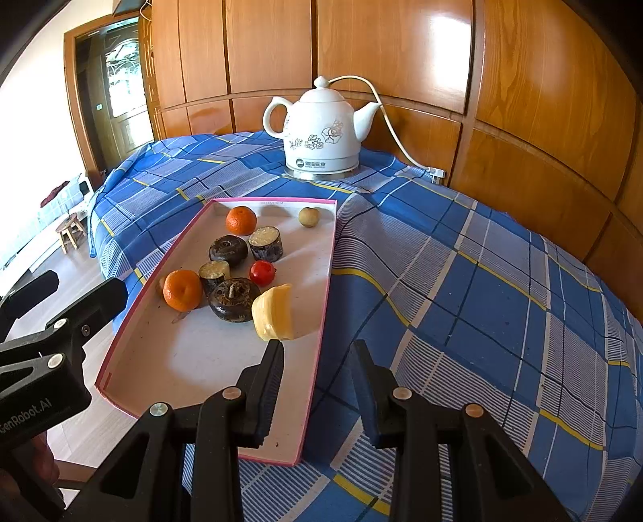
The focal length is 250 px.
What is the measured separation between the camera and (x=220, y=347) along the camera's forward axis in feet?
0.666

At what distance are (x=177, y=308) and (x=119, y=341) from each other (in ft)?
0.233

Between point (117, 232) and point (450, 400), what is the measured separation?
0.551m

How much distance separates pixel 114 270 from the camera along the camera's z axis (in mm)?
278

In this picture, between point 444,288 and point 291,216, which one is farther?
point 291,216

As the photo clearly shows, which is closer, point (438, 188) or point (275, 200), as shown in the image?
point (275, 200)

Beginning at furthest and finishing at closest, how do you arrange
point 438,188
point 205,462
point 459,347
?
point 438,188, point 459,347, point 205,462

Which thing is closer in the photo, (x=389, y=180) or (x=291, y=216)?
(x=291, y=216)

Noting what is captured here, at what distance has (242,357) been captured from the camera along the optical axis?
0.645ft

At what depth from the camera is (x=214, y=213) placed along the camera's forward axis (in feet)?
1.108

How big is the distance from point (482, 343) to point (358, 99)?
1.823 feet

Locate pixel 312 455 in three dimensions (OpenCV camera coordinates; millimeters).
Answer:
(-3, 125, 145)

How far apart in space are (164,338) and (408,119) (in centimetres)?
57.7

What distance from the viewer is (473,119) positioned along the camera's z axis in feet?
1.105

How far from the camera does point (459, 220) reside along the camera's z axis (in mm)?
353

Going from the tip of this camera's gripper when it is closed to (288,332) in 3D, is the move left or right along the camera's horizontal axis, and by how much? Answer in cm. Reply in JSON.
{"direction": "left", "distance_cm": 2.3}

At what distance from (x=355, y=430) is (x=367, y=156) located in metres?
0.552

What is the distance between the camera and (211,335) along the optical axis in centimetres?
21.1

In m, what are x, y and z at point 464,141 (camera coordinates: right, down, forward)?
(0.304, -0.287, 0.380)

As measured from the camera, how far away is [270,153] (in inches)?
20.47

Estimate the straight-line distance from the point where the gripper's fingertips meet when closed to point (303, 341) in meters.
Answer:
0.082

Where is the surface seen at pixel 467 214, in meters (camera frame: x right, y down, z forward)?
(0.271, -0.119, 0.370)

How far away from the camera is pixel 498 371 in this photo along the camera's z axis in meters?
0.184

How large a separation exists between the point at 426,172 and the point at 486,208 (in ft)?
0.522

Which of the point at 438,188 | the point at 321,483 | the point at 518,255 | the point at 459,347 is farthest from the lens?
the point at 438,188

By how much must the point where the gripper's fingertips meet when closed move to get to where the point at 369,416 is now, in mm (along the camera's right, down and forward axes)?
(17, 9, -57)

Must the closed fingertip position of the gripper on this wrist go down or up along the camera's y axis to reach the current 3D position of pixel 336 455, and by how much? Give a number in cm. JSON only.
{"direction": "down", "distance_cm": 8.8}
